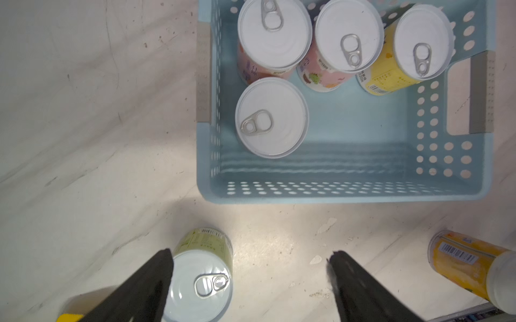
| fingertip-to-yellow can located at column 461, row 252 distance | 323 millimetres. |
| the basket located at column 371, row 154 lateral side vs the fingertips | Right. |
| fingertip plane to the basket located at column 371, row 154 | 172 millimetres. |
